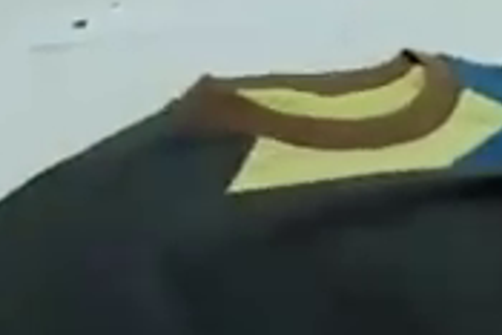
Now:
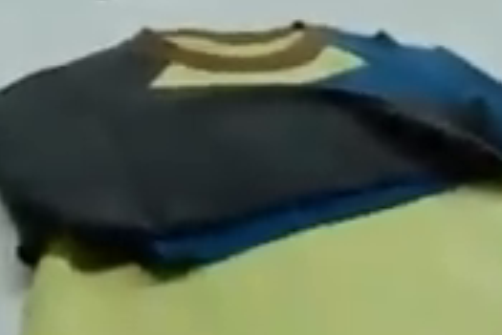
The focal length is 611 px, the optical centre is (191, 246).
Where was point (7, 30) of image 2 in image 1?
out of view
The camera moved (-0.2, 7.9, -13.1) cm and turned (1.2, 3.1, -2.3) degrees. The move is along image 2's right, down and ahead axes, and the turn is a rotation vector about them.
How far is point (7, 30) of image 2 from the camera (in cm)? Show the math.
In image 1: out of view, so can't triangulate
Estimated depth ≈ 41.2 cm
